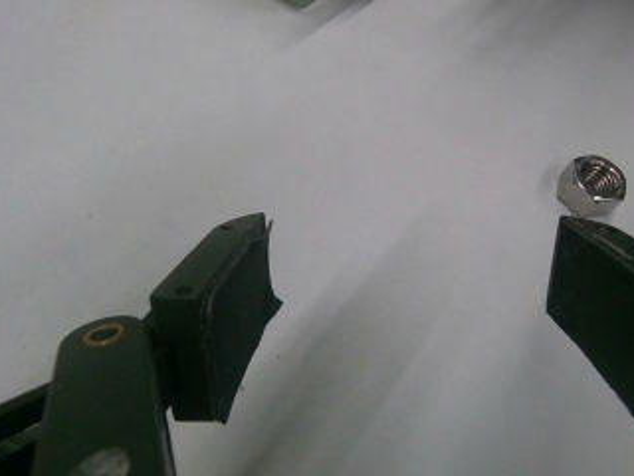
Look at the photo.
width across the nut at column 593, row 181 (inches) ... 0.9
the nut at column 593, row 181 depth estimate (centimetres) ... 16.0
